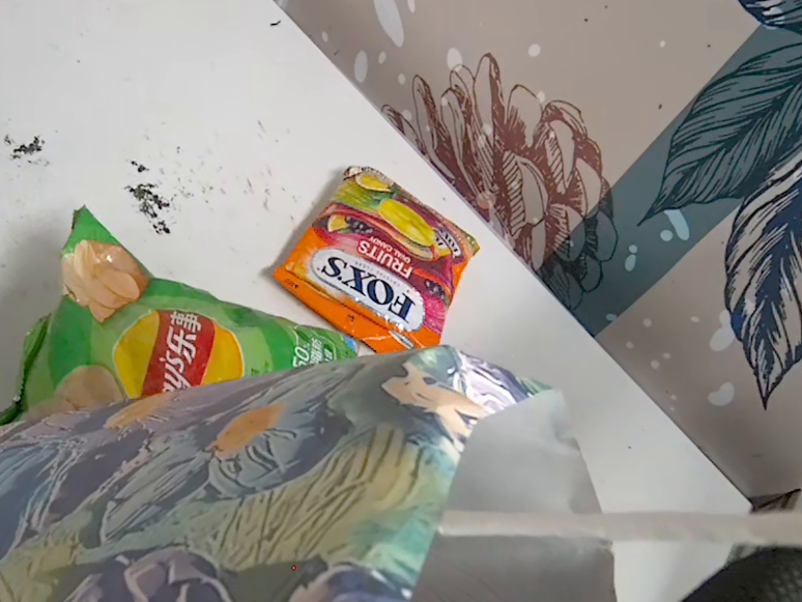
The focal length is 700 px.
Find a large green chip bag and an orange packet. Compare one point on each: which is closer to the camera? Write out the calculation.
Large green chip bag: pixel (136, 334), depth ≈ 39.3 cm
Orange packet: pixel (378, 260), depth ≈ 53.9 cm
Compare the depths: 39.3 < 53.9
Closer: large green chip bag
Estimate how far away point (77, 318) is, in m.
0.370
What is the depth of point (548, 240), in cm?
70.1
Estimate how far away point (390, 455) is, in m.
0.124
